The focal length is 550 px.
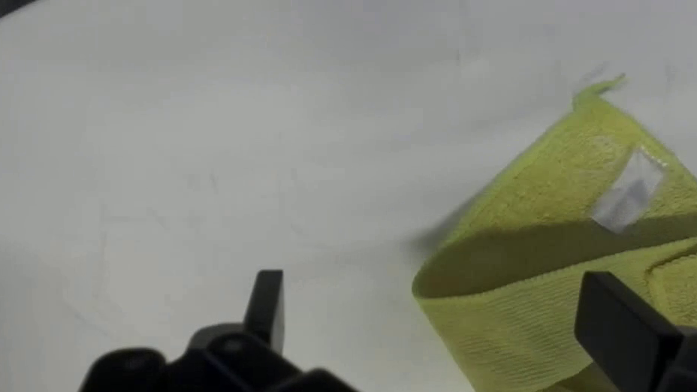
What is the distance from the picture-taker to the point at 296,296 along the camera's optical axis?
28.3 centimetres

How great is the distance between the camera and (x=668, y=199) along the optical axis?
0.254 m

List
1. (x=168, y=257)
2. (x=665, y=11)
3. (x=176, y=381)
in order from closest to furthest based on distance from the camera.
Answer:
(x=176, y=381), (x=665, y=11), (x=168, y=257)

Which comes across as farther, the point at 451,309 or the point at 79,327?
the point at 79,327

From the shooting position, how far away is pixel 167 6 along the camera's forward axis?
28.5 cm

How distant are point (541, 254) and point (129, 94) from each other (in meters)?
0.225

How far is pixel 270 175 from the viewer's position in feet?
0.926

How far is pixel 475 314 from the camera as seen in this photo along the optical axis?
10.61 inches

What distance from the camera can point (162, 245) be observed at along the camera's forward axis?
29.3 cm

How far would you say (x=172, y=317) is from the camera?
0.963 feet

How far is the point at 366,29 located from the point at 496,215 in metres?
0.110

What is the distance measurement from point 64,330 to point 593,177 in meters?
0.291

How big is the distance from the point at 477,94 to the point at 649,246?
10.4 cm

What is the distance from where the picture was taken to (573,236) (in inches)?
10.29

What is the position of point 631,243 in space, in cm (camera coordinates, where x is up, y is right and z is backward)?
(-2.2, 13.0, -25.7)

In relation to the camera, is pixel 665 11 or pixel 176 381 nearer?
pixel 176 381

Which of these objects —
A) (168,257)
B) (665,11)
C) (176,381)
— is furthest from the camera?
(168,257)

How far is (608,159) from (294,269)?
15.9 centimetres

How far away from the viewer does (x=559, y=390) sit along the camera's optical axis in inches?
10.40

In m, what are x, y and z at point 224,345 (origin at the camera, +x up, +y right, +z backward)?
(-0.031, -0.026, -0.112)

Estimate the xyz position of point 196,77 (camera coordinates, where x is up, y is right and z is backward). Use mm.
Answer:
(61, -79, -285)

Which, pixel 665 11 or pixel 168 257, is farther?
pixel 168 257

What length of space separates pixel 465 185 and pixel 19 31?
25.3cm
